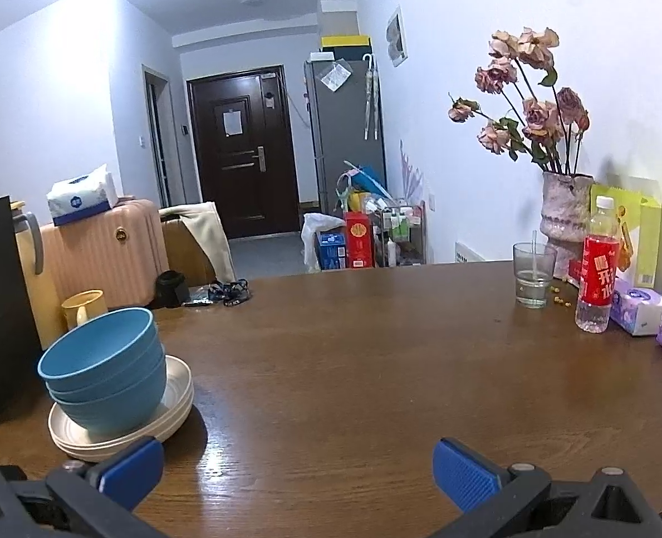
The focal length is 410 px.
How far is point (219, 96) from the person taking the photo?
4.70 metres

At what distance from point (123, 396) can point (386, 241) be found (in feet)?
7.04

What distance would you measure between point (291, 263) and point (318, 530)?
3.66 metres

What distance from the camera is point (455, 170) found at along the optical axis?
179.7 centimetres

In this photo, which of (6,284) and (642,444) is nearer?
(642,444)

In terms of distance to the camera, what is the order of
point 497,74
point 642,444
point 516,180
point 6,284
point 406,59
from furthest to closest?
point 406,59, point 516,180, point 497,74, point 6,284, point 642,444

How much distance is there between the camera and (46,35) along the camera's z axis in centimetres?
208.6

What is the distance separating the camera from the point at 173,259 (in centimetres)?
108.8

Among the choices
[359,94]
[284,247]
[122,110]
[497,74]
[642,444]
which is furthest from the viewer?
[284,247]

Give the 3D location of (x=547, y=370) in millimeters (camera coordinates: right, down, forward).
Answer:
(301, 126, 501)

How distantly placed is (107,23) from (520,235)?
10.282ft

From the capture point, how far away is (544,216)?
0.86 meters

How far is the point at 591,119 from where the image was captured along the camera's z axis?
775 mm

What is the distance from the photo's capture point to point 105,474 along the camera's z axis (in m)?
0.08

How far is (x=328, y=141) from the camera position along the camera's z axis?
329.0cm

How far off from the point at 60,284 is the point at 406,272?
0.79 metres

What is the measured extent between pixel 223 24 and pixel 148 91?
4.638ft

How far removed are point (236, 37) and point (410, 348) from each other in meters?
5.00

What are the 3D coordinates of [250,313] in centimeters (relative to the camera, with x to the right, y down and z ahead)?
(-15.3, 8.4, 77.1)

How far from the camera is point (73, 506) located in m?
0.06

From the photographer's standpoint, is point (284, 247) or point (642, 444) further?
point (284, 247)

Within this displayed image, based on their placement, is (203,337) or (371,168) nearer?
(203,337)

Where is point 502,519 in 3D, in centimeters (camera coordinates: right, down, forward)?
(3.3, 4.5, 6.2)
